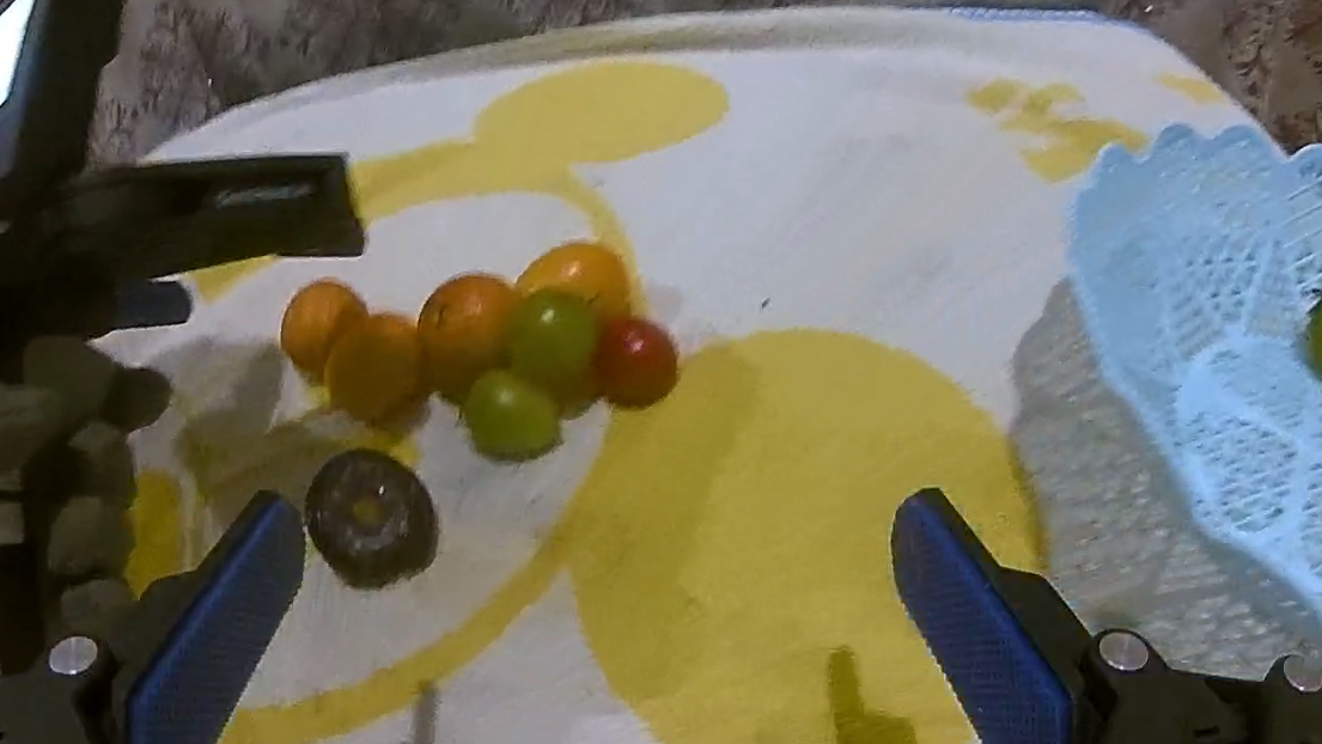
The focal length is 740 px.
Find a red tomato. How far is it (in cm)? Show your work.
Location: (635, 359)
Endpoints: (635, 318), (635, 407)
Size in pixels = 407 - 318 = 89 px
Real size ≈ 2.9 cm
Distance from the camera = focal length × real size / size in pixels = 740 × 2.9 / 89 = 24.1 cm
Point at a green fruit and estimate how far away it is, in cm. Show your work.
Location: (510, 419)
Endpoints: (463, 415), (559, 415)
Size in pixels = 559 - 463 = 96 px
Real size ≈ 3.1 cm
Distance from the camera = focal length × real size / size in pixels = 740 × 3.1 / 96 = 23.9 cm
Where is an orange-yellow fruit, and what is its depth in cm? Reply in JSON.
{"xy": [323, 311], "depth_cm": 27.3}
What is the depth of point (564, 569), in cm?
20.3
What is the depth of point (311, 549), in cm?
22.2
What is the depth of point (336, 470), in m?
0.213
